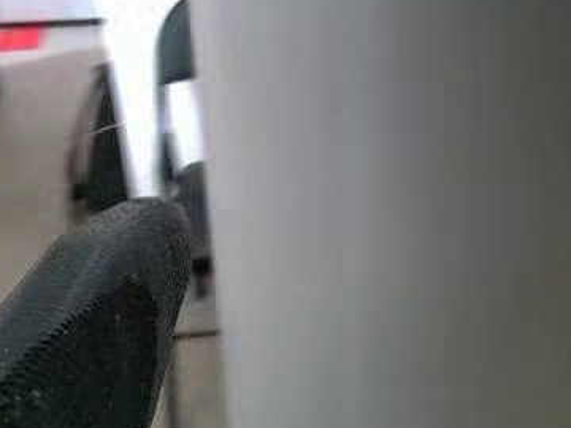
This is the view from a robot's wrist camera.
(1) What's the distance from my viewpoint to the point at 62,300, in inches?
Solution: 2.7 inches
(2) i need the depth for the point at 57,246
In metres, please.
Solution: 0.082 metres
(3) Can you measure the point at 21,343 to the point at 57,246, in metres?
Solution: 0.019 metres
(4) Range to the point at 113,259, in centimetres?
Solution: 7.7 centimetres
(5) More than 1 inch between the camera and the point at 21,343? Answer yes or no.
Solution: Yes
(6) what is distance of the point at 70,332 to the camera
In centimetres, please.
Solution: 6.7 centimetres
